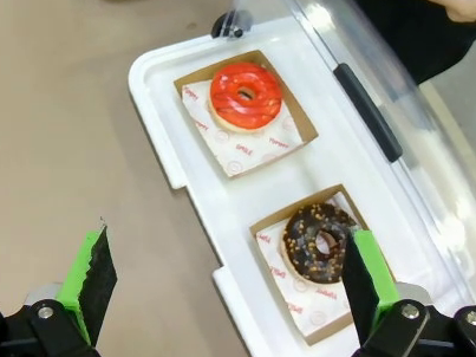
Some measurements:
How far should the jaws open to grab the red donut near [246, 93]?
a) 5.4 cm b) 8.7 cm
b) 8.7 cm
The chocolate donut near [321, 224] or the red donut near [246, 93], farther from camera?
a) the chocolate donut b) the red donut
b) the red donut
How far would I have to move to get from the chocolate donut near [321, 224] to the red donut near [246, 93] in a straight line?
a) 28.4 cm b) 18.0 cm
b) 18.0 cm
